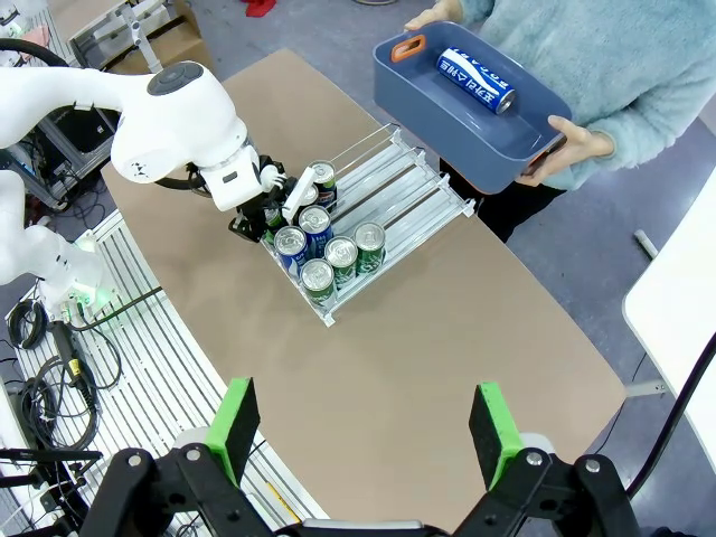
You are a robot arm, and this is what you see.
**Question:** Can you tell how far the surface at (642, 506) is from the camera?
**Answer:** 135.2 cm.

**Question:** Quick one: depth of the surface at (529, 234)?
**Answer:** 178.0 cm.

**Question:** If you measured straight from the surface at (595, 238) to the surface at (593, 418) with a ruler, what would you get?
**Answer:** 141.1 cm.

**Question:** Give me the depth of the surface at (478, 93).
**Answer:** 60.2 cm.

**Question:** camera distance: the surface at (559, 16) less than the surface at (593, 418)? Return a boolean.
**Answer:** True

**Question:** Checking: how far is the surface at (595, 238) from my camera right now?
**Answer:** 177.7 cm.

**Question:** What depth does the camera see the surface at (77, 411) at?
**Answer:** 79.6 cm.

